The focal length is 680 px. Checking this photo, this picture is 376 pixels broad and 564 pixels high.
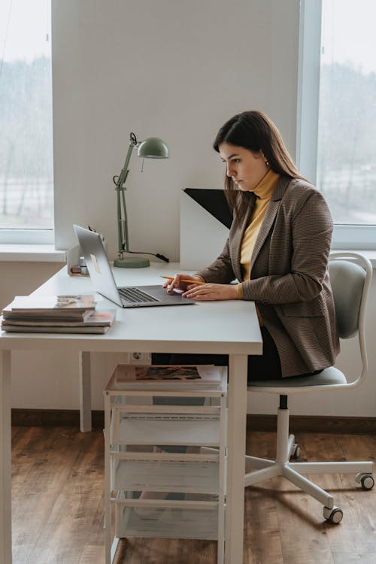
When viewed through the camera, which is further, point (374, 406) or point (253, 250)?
point (374, 406)

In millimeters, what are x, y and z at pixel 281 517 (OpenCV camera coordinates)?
(323, 811, 2361)

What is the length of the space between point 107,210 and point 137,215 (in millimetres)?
133

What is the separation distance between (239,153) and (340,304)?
0.63 meters

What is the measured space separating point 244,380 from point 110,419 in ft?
1.40

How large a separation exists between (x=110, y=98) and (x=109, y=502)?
69.4 inches

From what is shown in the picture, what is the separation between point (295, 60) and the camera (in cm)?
290

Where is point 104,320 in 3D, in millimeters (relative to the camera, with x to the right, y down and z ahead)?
(-217, 100, 1773)

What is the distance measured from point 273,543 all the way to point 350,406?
1072 millimetres

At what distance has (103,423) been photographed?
10.1 ft

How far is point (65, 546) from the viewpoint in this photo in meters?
2.16

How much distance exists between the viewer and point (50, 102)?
10.3 ft

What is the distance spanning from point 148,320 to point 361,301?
2.59 ft

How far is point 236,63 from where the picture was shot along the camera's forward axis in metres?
2.93

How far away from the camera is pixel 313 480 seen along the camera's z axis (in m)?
2.65

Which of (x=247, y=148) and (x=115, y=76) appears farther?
(x=115, y=76)

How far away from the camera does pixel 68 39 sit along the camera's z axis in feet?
9.62

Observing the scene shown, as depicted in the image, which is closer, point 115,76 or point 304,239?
point 304,239

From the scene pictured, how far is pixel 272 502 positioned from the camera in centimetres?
246

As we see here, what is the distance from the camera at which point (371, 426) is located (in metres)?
3.11

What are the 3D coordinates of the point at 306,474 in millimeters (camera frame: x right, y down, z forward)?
(448, 727, 2590)
